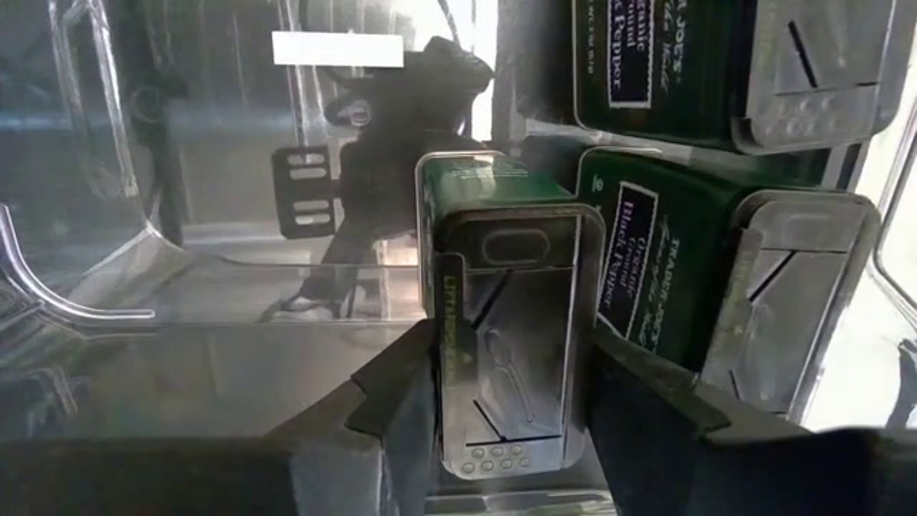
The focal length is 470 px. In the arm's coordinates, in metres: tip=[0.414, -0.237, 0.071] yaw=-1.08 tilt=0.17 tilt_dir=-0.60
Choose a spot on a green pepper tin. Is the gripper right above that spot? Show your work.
Green pepper tin: pixel (510, 337)
Where the gripper would land: (509, 339)
Error right in the image ≈ -0.006 m
Error up in the image ≈ 0.012 m
Image right, in the arm's axes = (cos(yaw), sin(yaw)) = (cos(-1.08), sin(-1.08)) = (0.471, -0.882)
Image up, in the arm's axes = (-sin(yaw), cos(yaw)) = (0.882, 0.471)
Move = error right · image right + error up · image up = -0.006 · (0.471, -0.882) + 0.012 · (0.882, 0.471) = (0.008, 0.011) m
Goal = tip + move = (0.414, -0.237) + (0.008, 0.011) = (0.422, -0.226) m
Length of the move = √(0.008² + 0.011²) = 0.014 m
Lined up (within 0.02 m)? 0.014 < 0.02, so yes
